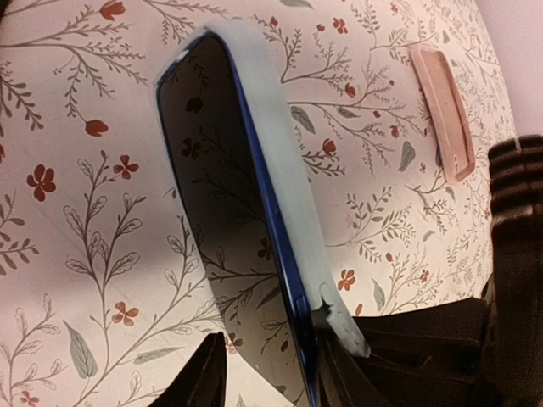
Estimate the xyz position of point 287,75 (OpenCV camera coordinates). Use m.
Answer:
(0.012, -0.081, 0.178)

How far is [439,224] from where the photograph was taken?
0.255 m

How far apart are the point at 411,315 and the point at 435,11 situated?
404 mm

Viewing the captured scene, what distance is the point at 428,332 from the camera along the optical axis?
88 mm

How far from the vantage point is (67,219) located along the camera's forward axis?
11.8cm

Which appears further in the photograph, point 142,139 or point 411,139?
point 411,139

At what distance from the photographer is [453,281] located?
27.2cm

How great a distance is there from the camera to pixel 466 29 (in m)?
0.349

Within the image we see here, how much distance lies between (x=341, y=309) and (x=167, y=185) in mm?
103

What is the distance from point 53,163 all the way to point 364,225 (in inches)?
7.91

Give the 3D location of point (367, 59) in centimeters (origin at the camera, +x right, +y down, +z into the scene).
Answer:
(8.3, -11.8, 21.6)

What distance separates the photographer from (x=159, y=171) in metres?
0.141

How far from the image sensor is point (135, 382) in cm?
12.7

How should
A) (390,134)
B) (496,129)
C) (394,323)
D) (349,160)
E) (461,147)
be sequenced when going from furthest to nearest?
(496,129) → (461,147) → (390,134) → (349,160) → (394,323)

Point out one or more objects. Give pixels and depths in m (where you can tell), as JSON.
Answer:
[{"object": "pale phone case", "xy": [270, 127], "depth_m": 0.078}, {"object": "blue phone", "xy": [212, 186]}]

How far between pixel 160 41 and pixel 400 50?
22.5 cm

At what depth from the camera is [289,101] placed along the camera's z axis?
17.9 centimetres

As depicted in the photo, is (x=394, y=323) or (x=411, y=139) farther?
(x=411, y=139)
